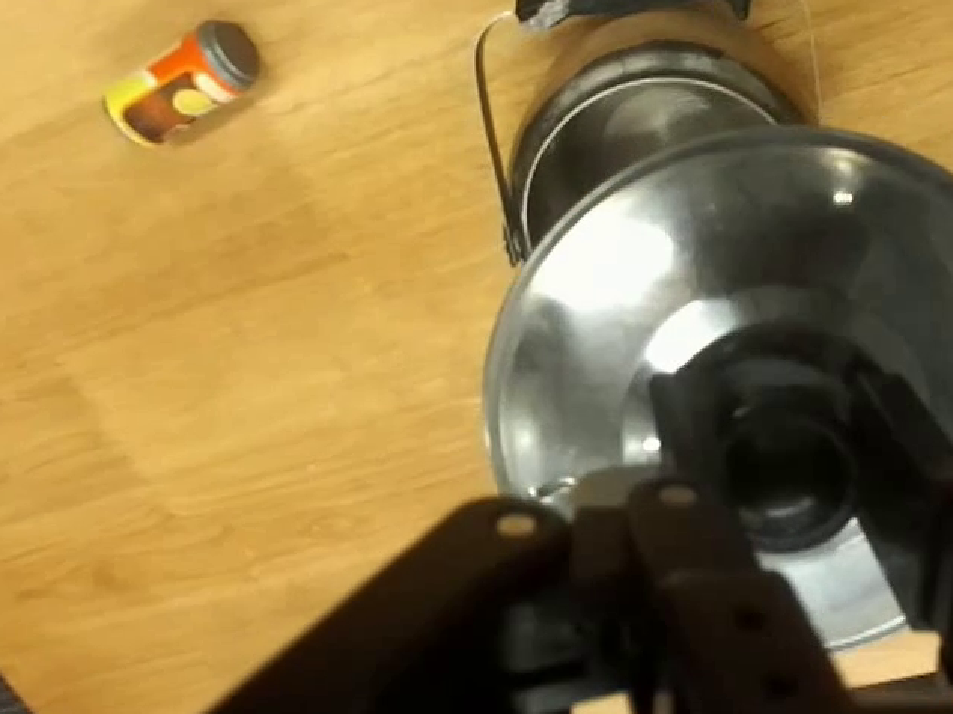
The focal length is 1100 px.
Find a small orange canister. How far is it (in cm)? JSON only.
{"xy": [184, 91], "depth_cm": 40.7}
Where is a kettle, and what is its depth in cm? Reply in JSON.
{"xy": [595, 136], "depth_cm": 35.5}
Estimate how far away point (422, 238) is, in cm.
45.9
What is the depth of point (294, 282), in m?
0.474
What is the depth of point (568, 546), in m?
0.123
